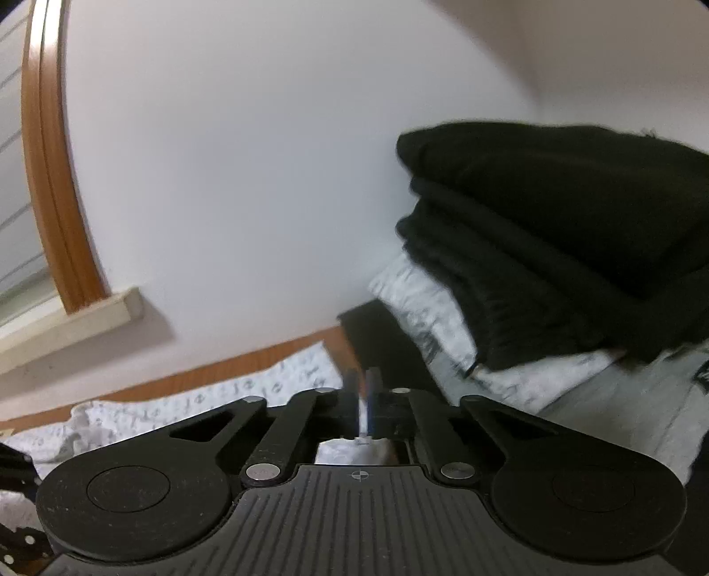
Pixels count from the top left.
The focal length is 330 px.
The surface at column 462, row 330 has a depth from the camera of 0.23 meters.
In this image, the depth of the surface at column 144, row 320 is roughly 0.32 meters.
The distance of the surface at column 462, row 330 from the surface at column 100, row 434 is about 0.36 meters.
